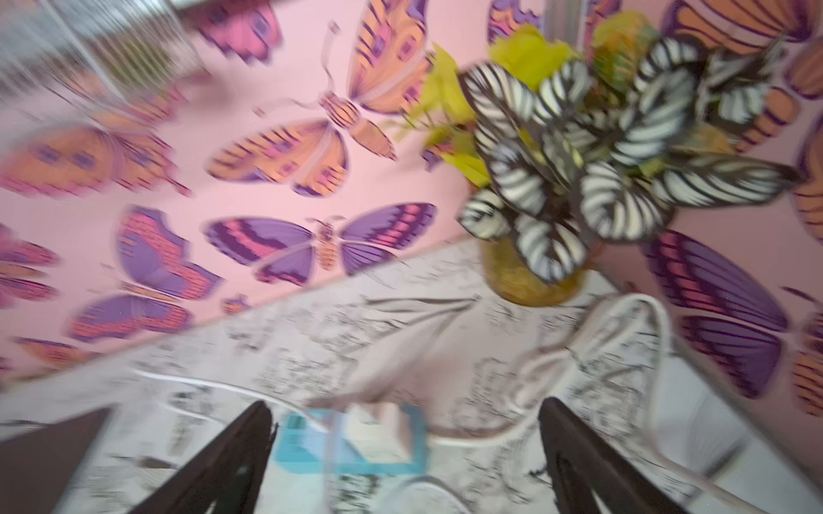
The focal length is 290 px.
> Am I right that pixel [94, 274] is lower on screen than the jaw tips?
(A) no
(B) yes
(A)
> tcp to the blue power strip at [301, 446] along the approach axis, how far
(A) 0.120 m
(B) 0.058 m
(A)
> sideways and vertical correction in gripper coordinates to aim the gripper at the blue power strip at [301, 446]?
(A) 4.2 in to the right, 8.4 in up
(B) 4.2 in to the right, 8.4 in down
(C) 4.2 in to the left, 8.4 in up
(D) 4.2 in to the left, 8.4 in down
(D)
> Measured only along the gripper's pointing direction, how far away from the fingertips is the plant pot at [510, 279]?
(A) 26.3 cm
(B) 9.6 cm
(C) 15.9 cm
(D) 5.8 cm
(A)
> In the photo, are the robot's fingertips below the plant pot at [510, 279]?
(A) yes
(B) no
(A)
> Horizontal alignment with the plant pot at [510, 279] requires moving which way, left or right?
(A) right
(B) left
(A)
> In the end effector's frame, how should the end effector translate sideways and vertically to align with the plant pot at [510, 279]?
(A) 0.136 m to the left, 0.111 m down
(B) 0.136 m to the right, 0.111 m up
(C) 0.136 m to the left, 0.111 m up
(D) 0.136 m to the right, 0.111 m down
(D)
